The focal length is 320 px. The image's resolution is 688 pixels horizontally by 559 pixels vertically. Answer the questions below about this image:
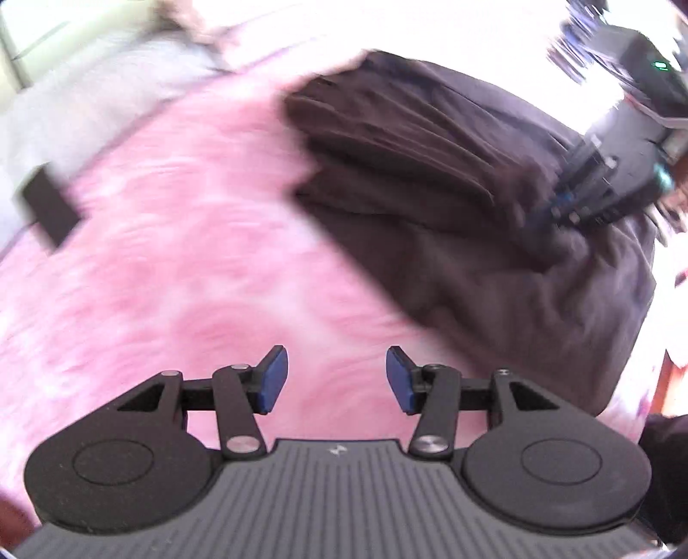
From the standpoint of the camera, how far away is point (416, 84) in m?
0.382

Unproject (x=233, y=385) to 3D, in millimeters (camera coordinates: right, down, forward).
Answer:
(-31, 32, 88)

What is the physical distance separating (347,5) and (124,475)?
0.840m

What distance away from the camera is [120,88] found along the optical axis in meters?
0.353

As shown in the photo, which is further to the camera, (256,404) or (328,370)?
(328,370)

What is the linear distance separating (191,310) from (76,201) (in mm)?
307

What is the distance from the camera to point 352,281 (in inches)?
11.17

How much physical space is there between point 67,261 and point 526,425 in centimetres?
46.5

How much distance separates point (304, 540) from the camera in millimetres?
37

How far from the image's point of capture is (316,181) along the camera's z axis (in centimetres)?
33.4

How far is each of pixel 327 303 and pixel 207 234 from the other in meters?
0.150

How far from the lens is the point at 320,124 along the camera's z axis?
13.30 inches

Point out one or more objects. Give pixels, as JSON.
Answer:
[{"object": "crumpled dark brown garment", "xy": [451, 180]}]

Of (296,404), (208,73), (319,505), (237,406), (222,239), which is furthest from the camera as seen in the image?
(208,73)

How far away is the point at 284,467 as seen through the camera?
2.15 inches

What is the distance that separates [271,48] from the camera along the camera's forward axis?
49.1 centimetres

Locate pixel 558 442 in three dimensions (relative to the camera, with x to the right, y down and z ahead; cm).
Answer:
(4.9, 3.7, 5.2)

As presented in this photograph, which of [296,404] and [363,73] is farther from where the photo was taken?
[363,73]
